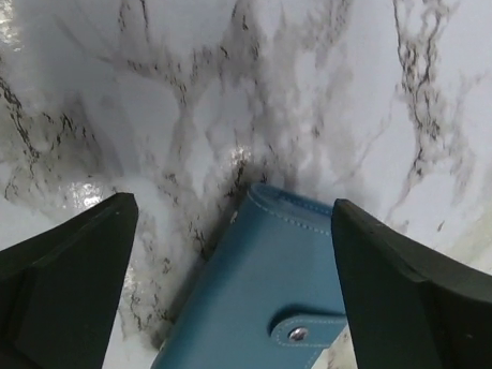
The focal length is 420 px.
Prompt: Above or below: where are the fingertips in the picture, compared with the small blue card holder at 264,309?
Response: In the picture, the fingertips are above the small blue card holder at 264,309.

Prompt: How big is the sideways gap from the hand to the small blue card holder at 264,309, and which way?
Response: Should be 1.4 cm to the right.

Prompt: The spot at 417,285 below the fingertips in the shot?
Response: Yes.

